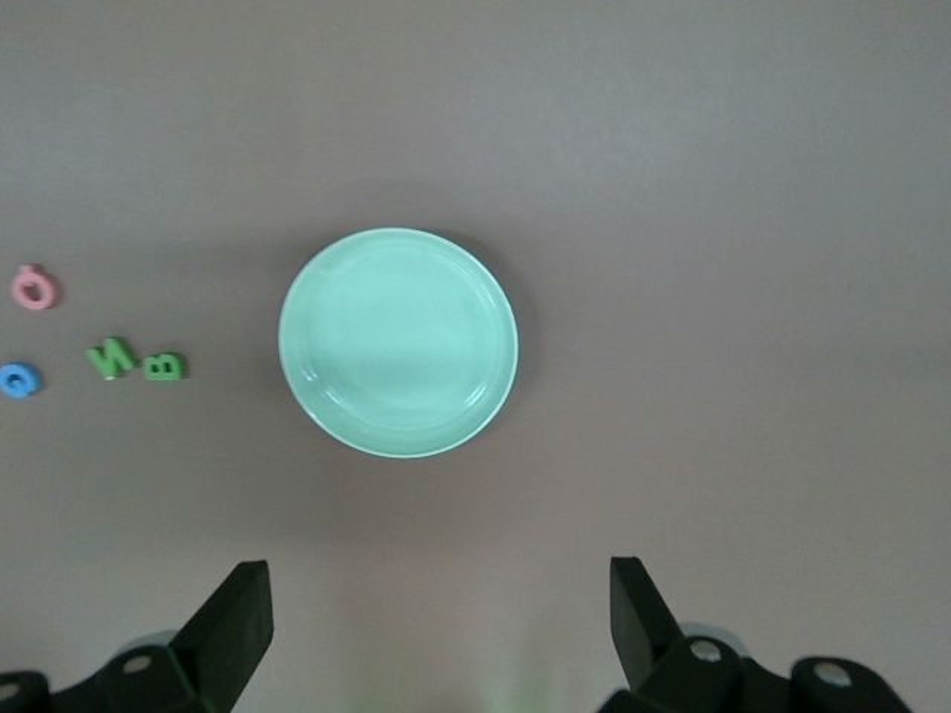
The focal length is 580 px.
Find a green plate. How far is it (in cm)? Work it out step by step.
Position in the image: (397, 342)
Edges: (280, 343), (516, 343)
Apparent size = 516 − 280 = 236 px
True size ≈ 19.7 cm
Distance = focal length × true size ÷ apparent size = 580 × 19.7 ÷ 236 = 48.4 cm
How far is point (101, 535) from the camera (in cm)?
56.8
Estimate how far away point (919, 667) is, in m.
0.592
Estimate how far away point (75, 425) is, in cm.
53.3
